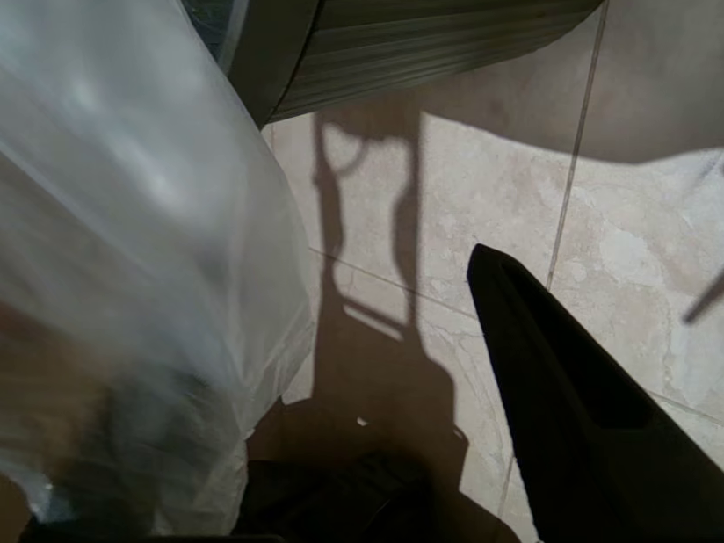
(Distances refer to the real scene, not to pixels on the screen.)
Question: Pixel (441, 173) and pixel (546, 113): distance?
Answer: 9.4 cm

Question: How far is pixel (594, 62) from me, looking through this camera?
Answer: 35.4 cm

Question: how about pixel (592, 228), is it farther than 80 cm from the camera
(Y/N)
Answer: N

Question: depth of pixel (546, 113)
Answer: 38.2 cm

